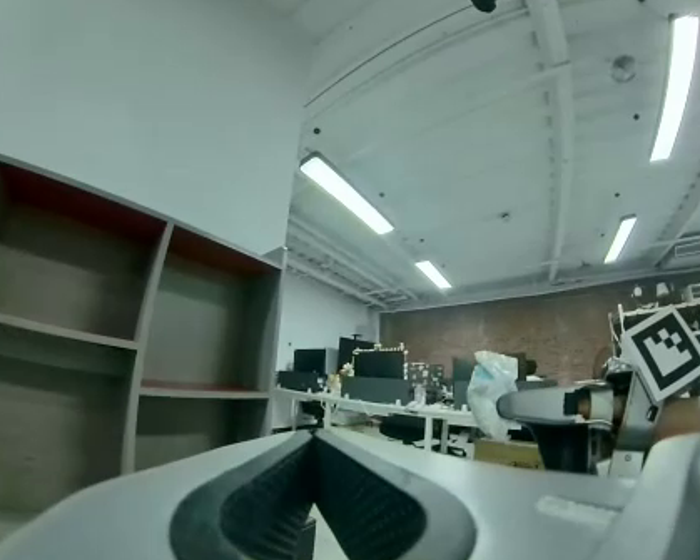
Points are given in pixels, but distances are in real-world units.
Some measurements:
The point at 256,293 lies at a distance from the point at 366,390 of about 212 cm.
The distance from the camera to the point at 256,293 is 57 cm.
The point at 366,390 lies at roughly 236 cm from the camera.
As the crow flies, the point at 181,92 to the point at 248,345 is 72 cm.
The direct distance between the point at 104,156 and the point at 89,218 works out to 17 cm.
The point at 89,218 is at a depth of 30 cm.
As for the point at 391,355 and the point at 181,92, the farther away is the point at 391,355.
